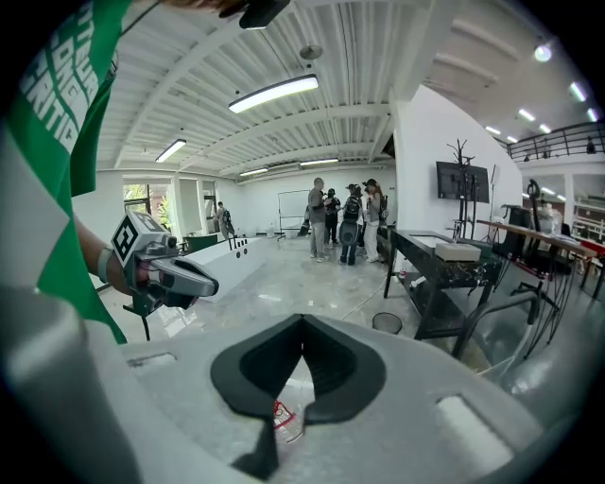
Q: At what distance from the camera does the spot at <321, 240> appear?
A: 2924 millimetres.
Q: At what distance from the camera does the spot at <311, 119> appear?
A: 2014 millimetres.
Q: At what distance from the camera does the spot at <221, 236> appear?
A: 5001 millimetres.
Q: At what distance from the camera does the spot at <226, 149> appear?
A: 3081 millimetres.
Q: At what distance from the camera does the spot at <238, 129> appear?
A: 2307 millimetres.
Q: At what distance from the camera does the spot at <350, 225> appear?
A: 2361 millimetres.
